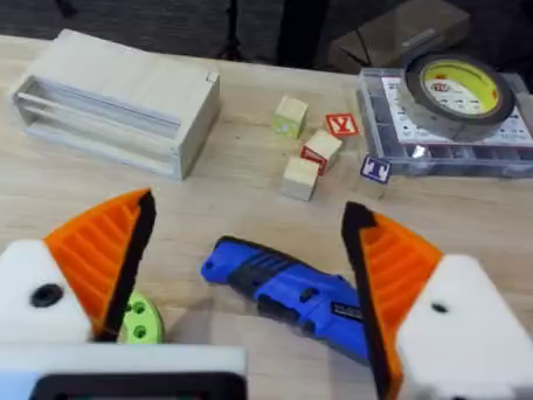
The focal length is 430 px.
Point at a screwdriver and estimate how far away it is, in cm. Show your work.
Position in the image: (292, 292)
Opposite edges: (283, 322), (310, 266)
Size in pixels = √((310 − 283)² + (322 − 266)²) = 62 px
Physical size ≈ 5.2 cm
Depth = focal length × physical size ÷ size in pixels = 430 × 5.2 ÷ 62 = 36.1 cm
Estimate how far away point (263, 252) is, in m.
0.358
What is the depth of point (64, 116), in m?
0.451
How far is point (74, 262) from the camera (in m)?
0.156
